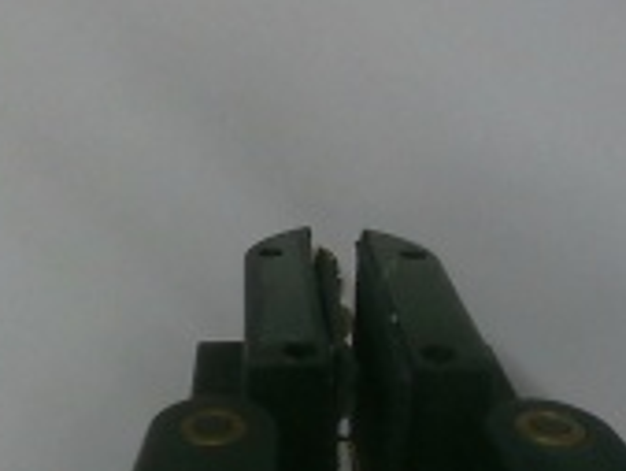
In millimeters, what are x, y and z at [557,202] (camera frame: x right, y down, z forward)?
(44, -6, 151)

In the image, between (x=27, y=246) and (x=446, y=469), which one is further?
(x=27, y=246)

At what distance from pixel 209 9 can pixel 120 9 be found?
18mm

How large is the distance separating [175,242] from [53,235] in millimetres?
22

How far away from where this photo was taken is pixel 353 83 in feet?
0.518

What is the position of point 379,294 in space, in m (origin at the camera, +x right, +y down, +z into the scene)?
(0.007, 0.007, 0.091)

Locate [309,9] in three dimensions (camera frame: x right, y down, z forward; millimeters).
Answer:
(-1, -46, 164)

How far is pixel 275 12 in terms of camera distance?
0.536ft

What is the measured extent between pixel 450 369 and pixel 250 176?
0.264 feet

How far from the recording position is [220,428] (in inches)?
2.83

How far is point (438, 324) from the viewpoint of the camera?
83 millimetres

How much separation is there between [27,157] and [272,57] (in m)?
0.051

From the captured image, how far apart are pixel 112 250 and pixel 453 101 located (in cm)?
7.1

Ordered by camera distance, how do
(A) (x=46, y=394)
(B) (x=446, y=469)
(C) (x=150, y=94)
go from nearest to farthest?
(B) (x=446, y=469) < (A) (x=46, y=394) < (C) (x=150, y=94)

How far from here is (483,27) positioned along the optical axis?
16.6 cm

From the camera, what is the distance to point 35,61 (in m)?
0.154

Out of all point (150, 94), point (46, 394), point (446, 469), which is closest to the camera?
point (446, 469)

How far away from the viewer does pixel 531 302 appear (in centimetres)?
14.2

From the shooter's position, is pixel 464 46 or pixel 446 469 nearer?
pixel 446 469

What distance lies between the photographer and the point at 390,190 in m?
0.149

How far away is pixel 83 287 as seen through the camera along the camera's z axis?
5.37 inches

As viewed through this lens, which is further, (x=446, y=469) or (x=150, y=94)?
(x=150, y=94)
